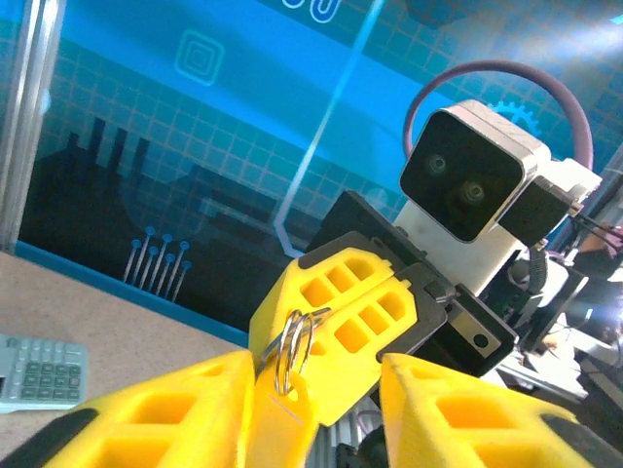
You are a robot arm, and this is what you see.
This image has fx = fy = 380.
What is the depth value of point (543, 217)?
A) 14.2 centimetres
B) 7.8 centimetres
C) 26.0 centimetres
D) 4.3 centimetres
A
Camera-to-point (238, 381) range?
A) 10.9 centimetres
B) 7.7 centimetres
B
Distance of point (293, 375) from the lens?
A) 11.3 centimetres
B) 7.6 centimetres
A
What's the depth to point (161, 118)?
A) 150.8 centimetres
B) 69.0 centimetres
B
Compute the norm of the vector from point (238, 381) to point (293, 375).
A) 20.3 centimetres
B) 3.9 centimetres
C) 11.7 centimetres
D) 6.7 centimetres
B
